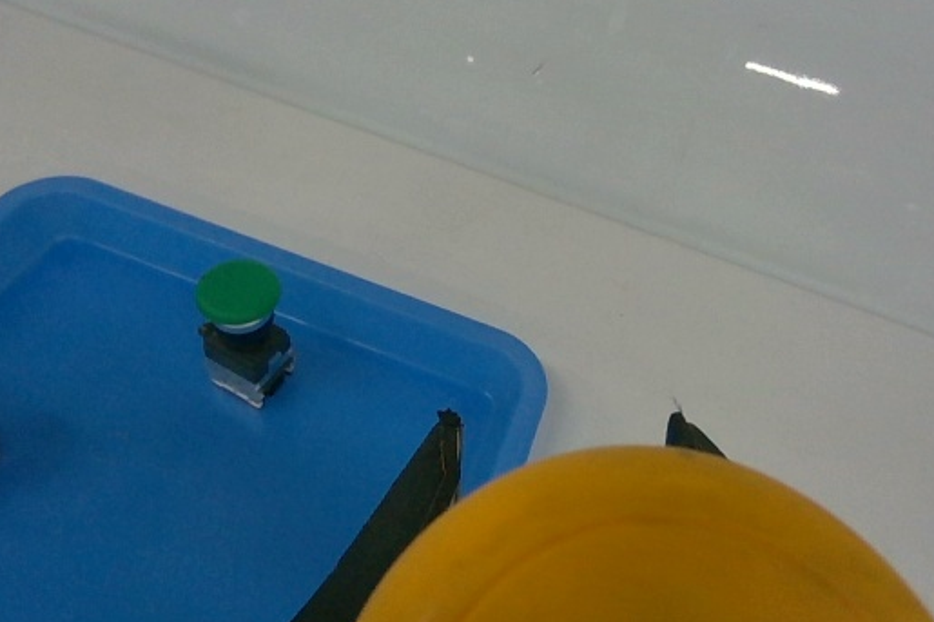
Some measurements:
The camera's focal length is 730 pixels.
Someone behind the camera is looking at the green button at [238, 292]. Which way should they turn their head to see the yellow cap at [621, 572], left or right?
right
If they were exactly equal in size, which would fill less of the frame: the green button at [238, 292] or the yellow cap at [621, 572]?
the green button
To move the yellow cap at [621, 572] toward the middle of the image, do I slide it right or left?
left
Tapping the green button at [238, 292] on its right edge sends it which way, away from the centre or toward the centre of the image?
away from the centre
